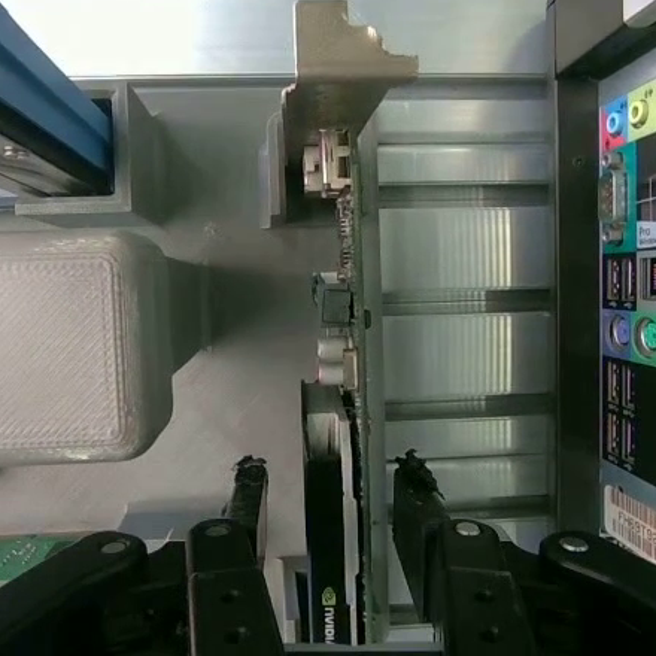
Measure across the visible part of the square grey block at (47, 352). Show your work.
Actual size ≈ 2.8 cm
Opposite edges: (39, 231), (55, 463)
Size in the image = √((55 - 39)² + (463 - 231)²) = 233 px
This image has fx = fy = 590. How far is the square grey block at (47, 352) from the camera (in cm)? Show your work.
Distance = focal length × actual size / size in the image = 590 × 2.8 / 233 = 7.1 cm
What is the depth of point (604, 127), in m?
0.20
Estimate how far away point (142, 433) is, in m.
0.07
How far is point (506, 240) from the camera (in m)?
0.22
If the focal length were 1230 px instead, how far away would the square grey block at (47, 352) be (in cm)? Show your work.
Distance = focal length × actual size / size in the image = 1230 × 2.8 / 233 = 14.8 cm
